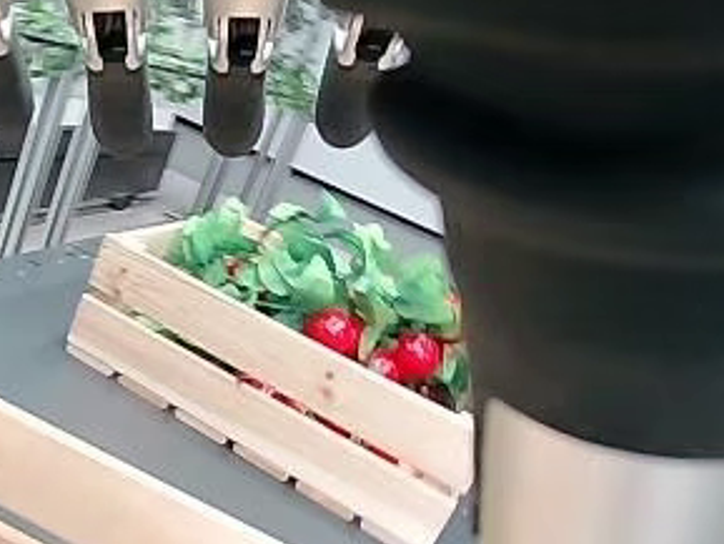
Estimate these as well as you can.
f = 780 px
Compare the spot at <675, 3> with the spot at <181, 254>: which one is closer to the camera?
The spot at <675, 3>
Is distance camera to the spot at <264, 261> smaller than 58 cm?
No
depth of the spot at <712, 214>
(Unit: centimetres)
6.2 cm
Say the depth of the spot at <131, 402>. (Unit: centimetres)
68.6 cm
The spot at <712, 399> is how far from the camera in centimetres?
7.1 cm
